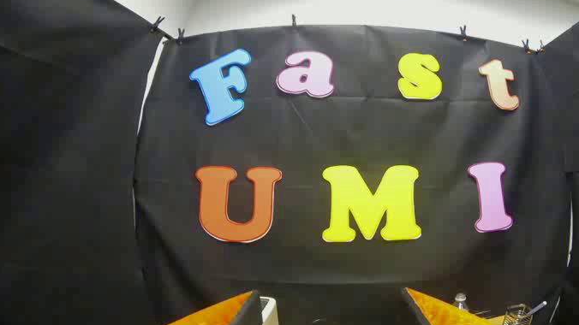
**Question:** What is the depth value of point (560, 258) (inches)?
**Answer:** Approximately 23.7 in

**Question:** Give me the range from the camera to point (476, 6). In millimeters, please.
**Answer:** Approximately 1194 mm

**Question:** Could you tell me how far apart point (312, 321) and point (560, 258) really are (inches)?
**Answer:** Approximately 40.1 in

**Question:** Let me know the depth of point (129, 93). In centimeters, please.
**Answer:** Approximately 97.5 cm

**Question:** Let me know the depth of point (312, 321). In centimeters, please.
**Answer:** Approximately 78.4 cm

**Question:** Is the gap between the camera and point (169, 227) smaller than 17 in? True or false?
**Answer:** False

